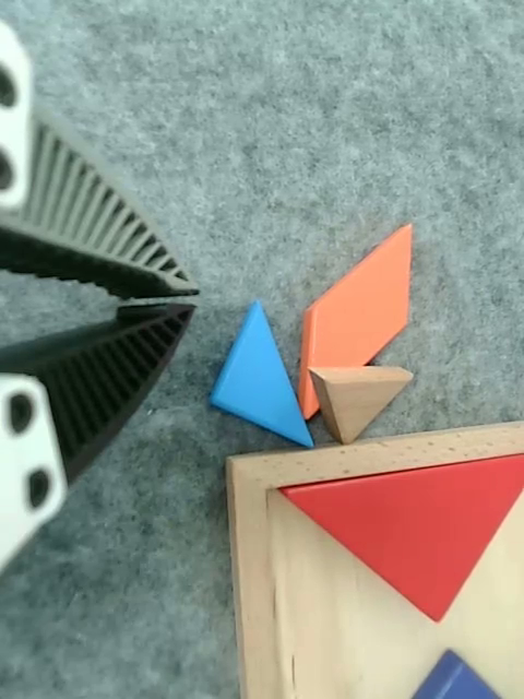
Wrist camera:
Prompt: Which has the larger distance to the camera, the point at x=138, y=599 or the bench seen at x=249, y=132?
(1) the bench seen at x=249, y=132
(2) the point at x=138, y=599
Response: (1)

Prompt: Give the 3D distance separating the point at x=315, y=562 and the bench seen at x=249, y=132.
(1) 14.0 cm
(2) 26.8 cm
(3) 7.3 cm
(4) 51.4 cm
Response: (1)

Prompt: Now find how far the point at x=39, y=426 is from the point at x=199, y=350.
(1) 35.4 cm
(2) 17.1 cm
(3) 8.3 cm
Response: (3)

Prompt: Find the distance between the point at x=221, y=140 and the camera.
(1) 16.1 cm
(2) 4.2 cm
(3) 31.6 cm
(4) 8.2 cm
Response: (1)

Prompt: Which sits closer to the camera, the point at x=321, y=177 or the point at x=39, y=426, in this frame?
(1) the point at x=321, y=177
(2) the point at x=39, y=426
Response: (2)

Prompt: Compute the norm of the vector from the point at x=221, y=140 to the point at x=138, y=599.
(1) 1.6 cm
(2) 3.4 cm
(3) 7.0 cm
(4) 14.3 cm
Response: (4)

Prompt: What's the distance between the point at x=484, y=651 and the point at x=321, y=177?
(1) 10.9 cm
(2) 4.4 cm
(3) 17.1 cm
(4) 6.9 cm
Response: (3)

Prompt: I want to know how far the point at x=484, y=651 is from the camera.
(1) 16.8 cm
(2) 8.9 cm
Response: (1)

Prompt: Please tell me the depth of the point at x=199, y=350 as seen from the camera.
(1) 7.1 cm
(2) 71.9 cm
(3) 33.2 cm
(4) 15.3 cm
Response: (4)

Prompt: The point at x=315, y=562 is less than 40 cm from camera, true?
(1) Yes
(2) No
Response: (1)

